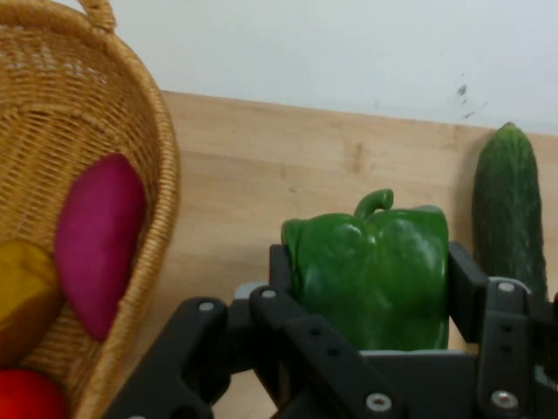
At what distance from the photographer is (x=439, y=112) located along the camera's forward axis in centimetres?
38.4

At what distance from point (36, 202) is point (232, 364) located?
0.28m

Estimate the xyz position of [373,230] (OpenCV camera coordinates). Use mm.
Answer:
(32, 7, 179)

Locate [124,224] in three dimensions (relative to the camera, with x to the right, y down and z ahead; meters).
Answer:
(-0.096, 0.010, 0.326)

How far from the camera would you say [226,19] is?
427mm

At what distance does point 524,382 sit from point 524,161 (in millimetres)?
252

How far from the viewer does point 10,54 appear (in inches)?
14.85

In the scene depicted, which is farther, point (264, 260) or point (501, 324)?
point (264, 260)

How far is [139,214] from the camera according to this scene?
33.7cm

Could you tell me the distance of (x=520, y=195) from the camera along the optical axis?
12.23 inches

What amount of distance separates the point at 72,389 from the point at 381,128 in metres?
0.26

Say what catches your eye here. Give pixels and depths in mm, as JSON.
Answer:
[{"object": "long dark cucumber", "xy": [509, 209], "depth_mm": 308}, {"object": "magenta vegetable", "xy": [96, 240], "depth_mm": 314}, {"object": "wooden cutting board", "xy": [261, 174], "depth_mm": 371}, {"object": "wicker basket", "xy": [96, 132], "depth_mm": 384}, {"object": "green bell pepper", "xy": [372, 276], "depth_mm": 173}]

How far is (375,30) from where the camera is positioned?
41.0 centimetres

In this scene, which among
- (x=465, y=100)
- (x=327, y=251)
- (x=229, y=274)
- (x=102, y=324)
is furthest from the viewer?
(x=465, y=100)

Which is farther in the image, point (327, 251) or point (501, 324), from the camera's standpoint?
point (327, 251)

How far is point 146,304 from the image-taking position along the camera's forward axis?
11.50 inches

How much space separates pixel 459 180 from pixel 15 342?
29.5 centimetres

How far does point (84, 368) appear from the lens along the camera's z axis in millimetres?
330
